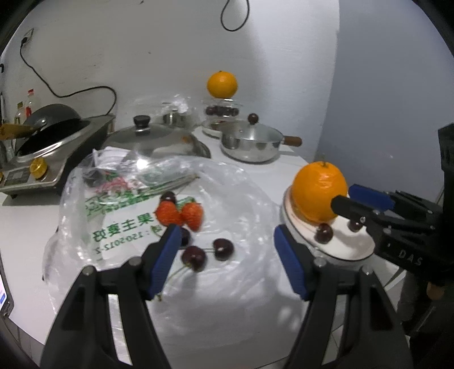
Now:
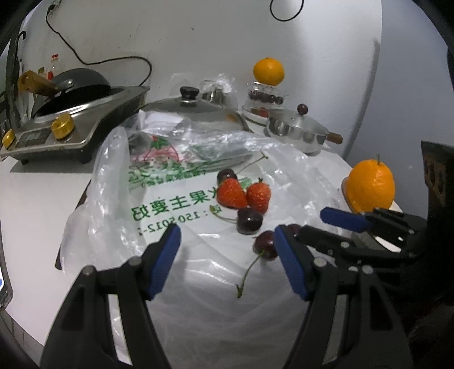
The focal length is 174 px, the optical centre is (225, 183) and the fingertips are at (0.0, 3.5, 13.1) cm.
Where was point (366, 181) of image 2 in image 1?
[306, 188]
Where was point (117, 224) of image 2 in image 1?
[78, 247]
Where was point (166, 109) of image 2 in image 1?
[122, 141]
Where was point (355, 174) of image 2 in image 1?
[296, 181]
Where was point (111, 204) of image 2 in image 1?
[73, 231]
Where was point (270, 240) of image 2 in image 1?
[194, 254]
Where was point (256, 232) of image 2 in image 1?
[187, 247]
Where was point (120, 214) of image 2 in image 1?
[81, 239]
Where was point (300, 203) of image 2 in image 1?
[235, 217]
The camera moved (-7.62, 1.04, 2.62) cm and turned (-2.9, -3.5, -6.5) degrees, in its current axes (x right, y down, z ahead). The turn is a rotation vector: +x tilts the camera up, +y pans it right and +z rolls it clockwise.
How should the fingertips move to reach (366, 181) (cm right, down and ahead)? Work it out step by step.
Same point in image 1: (306, 188)
Lens distortion: too large to triangulate
Estimated depth ≈ 18.8 cm
Right of the camera ≈ 20.0 cm
Down from the camera ≈ -0.2 cm
From the fingertips = (right, down, depth) - fingertips = (20.0, -0.2, 18.8) - (0.0, 3.5, 13.1) = (20.0, -3.7, 5.7) cm
Is that point where the fingertips would close? no
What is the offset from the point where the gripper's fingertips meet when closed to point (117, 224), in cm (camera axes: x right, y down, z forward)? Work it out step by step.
Same point in image 1: (78, 247)
Lens distortion: too large to triangulate
Estimated depth ≈ 11.4 cm
Right of the camera ≈ -8.5 cm
Down from the camera ≈ 3.2 cm
From the fingertips = (right, down, depth) - fingertips = (-8.5, 3.2, 11.4) - (0.0, 3.5, 13.1) = (-8.5, -0.3, -1.7) cm
Is that point where the fingertips would close? no
